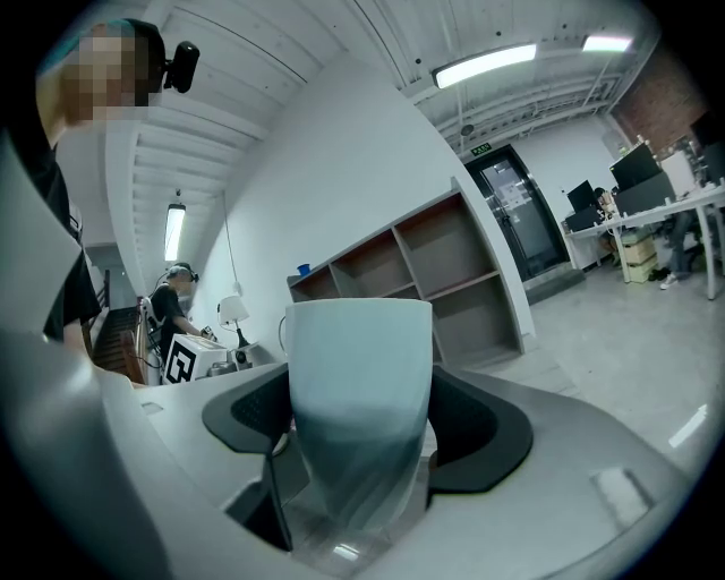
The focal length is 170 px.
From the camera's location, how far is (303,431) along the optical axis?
6.4cm

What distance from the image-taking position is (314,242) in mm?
929

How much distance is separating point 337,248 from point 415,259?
1.314 ft

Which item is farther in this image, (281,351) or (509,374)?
(281,351)

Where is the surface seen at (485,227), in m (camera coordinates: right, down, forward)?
(0.442, -0.212, 0.521)

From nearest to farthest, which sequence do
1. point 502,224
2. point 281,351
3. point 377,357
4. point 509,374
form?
point 377,357 < point 509,374 < point 281,351 < point 502,224

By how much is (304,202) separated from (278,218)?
0.28m

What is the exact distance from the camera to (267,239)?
3.824 feet

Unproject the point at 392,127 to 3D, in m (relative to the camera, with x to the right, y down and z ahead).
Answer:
(0.142, -0.753, 0.632)

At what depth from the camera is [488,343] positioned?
21.72 inches

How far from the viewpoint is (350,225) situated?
2.634ft

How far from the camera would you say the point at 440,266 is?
2.039 feet

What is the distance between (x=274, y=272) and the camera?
3.778 ft

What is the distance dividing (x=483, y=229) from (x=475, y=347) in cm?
44.1

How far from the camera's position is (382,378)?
6.1cm

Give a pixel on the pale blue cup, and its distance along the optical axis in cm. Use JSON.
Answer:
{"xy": [360, 386], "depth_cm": 6.0}

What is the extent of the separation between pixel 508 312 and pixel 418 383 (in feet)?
2.02

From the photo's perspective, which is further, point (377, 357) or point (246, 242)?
point (246, 242)
